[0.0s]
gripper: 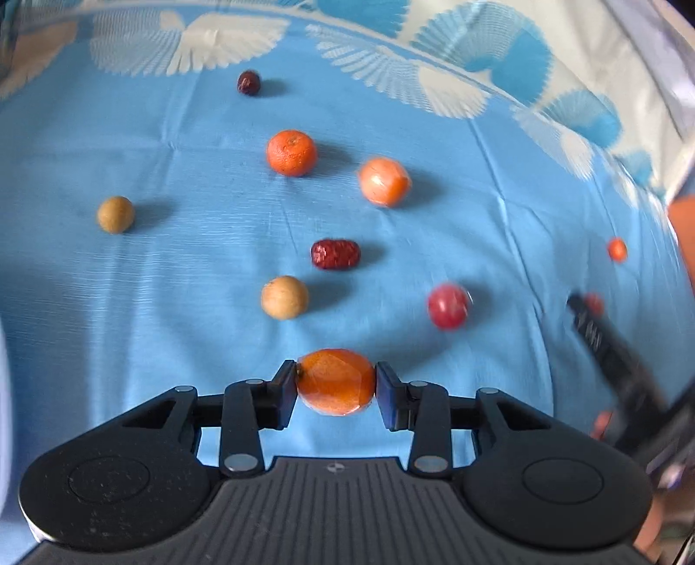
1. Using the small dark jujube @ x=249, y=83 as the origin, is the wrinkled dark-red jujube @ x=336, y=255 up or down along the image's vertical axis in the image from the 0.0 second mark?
down
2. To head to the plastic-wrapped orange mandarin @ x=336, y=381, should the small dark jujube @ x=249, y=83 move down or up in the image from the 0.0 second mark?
down
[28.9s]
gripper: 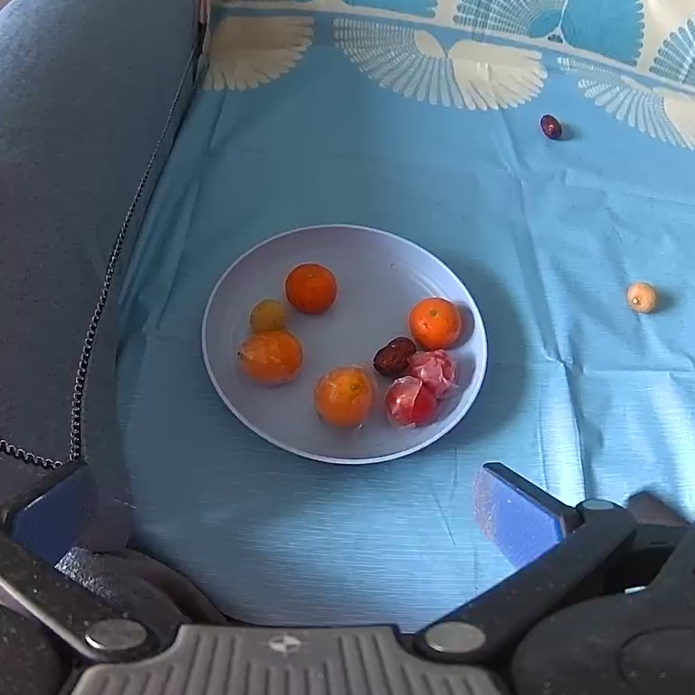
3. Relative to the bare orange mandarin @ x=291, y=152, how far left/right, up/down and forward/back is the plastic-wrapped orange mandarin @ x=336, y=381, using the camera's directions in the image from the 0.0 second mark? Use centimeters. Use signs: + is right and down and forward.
3.3, 13.6, -8.8
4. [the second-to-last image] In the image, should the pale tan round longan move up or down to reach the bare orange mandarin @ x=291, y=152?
up
